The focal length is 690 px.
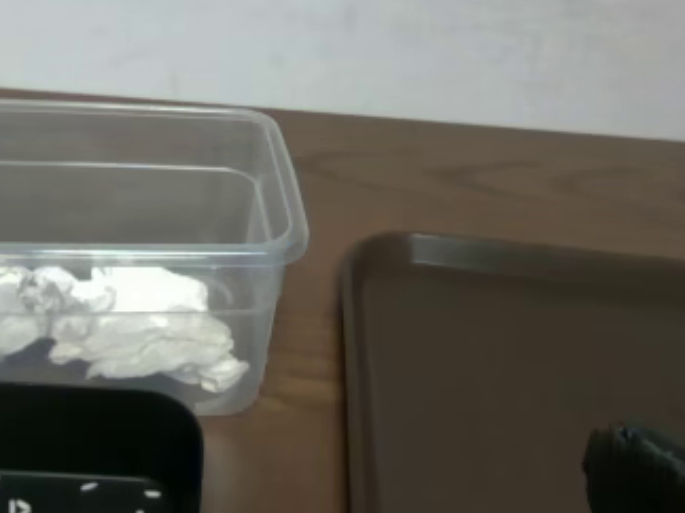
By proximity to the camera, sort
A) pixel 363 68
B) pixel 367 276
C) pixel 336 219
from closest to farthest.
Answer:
pixel 367 276 → pixel 336 219 → pixel 363 68

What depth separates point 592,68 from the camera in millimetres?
624

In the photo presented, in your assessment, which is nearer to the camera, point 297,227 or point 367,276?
point 297,227

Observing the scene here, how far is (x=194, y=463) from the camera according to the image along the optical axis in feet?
0.842

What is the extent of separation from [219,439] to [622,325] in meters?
0.246

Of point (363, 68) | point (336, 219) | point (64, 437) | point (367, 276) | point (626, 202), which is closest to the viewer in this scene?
point (64, 437)

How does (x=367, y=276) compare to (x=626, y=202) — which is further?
(x=626, y=202)

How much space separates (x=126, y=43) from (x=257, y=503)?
16.65 inches

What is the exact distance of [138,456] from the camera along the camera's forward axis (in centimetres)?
27.5

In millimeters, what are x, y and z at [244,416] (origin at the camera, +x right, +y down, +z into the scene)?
(-46, 74, 320)

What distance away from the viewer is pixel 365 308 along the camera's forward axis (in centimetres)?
39.8

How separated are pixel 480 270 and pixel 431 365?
10.1 centimetres

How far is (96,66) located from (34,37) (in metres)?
0.056

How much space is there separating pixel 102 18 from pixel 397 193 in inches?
11.24

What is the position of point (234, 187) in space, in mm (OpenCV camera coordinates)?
(-59, -37, 368)

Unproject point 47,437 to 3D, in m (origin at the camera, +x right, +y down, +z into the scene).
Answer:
(-0.118, 0.073, 0.266)

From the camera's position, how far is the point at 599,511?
3.91 inches

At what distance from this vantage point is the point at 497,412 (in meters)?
0.347

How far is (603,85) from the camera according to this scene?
635mm

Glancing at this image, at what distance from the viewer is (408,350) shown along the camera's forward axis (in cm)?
37.2

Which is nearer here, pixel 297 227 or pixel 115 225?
pixel 297 227

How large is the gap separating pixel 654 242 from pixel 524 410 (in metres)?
0.221

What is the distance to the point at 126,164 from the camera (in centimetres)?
35.4
